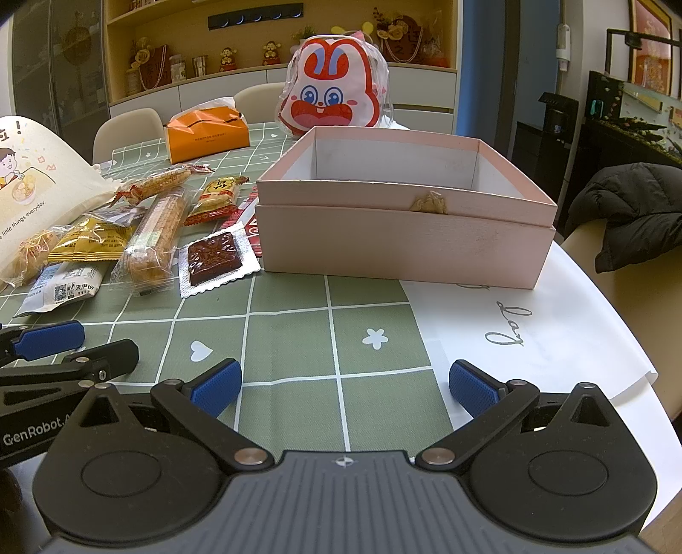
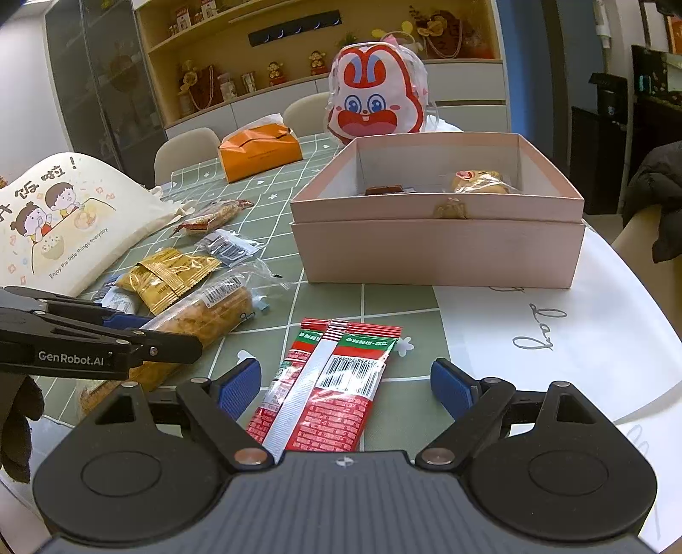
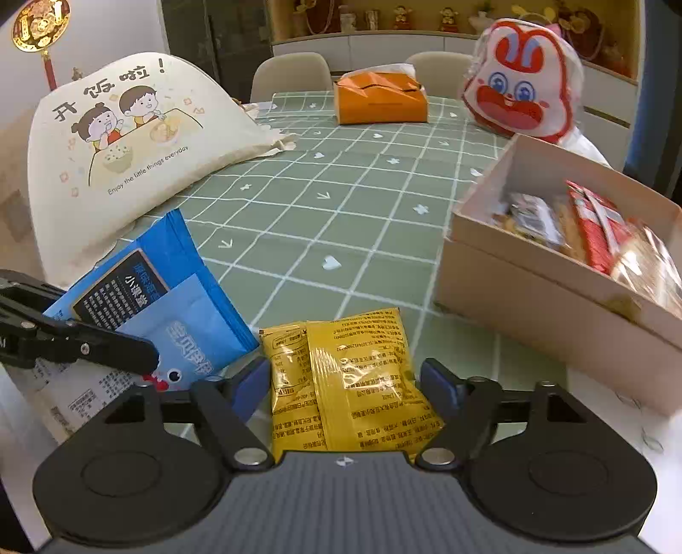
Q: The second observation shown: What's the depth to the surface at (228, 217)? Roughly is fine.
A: 39 cm.
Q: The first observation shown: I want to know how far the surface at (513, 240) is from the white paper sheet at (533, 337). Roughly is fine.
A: 6 cm.
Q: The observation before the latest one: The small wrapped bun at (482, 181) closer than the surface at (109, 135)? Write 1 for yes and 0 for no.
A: 1
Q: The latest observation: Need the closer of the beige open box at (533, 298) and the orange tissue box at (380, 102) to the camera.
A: The beige open box.
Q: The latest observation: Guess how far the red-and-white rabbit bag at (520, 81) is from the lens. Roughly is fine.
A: 36 cm.
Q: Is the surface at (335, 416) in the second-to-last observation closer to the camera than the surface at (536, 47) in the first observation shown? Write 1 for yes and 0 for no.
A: 1
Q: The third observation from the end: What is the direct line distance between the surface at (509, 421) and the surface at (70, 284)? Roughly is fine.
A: 29 cm.
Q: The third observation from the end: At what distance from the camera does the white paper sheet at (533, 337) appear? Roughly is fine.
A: 17 cm.
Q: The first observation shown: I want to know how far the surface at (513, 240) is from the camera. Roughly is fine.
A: 19 cm.
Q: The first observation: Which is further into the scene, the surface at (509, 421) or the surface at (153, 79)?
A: The surface at (153, 79).
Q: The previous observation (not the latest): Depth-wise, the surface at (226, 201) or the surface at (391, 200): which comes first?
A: The surface at (391, 200).
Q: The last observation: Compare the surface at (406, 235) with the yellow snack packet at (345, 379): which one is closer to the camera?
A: The yellow snack packet at (345, 379).
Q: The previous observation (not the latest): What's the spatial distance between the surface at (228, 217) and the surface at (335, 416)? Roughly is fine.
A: 33 cm.
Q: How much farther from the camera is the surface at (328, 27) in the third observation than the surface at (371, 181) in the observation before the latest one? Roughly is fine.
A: 85 cm.
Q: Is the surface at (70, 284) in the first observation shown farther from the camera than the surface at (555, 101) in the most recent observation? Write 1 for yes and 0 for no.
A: 0
